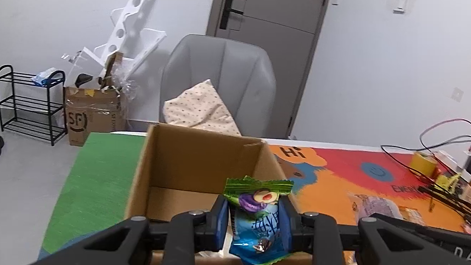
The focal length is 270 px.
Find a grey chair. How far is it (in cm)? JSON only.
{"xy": [221, 79], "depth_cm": 111.9}
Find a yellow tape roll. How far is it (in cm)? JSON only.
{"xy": [422, 163], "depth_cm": 62.7}
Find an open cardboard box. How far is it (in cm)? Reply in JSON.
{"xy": [200, 172], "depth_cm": 36.3}
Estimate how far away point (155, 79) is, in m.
1.836
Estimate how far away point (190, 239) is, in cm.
8.1
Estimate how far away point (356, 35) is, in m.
1.556
